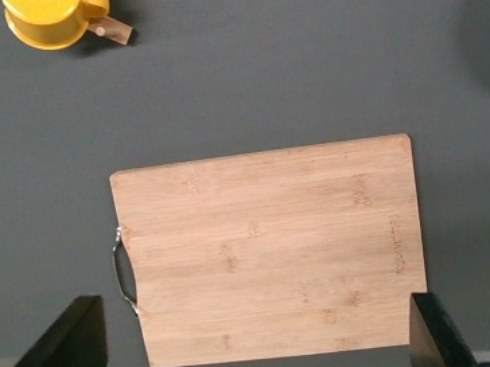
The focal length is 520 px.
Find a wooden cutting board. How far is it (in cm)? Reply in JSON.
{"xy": [280, 253], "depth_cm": 58.0}
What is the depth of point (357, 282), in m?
0.58
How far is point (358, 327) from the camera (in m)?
0.59
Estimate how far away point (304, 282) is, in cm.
58.4
